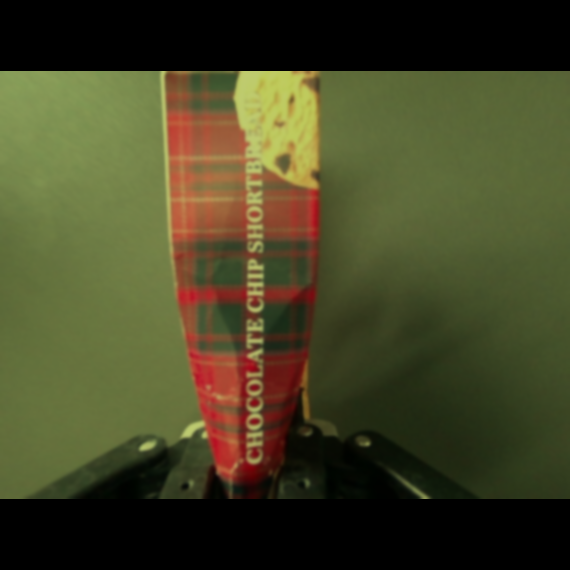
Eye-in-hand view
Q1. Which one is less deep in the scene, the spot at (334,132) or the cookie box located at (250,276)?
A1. the cookie box located at (250,276)

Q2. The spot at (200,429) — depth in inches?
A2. 4.7 inches

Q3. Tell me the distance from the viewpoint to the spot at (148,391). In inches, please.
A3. 8.3 inches

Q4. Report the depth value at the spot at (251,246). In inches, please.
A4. 2.8 inches

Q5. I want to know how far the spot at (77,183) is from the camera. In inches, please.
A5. 8.1 inches

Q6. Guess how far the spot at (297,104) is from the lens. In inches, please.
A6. 2.7 inches

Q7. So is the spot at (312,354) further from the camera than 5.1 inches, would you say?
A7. yes

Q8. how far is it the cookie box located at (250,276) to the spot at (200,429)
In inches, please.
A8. 2.9 inches

